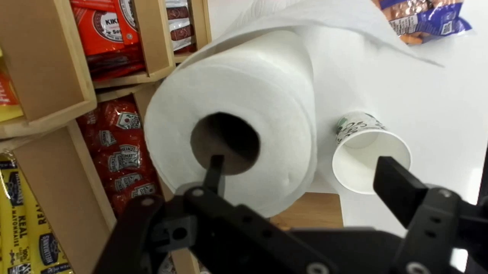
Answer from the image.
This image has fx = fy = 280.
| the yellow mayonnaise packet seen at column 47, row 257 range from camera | 8.2 inches |
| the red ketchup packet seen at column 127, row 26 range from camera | 10.4 inches |
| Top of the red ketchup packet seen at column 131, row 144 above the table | 6.8 inches |
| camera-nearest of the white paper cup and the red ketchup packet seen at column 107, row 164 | the red ketchup packet |
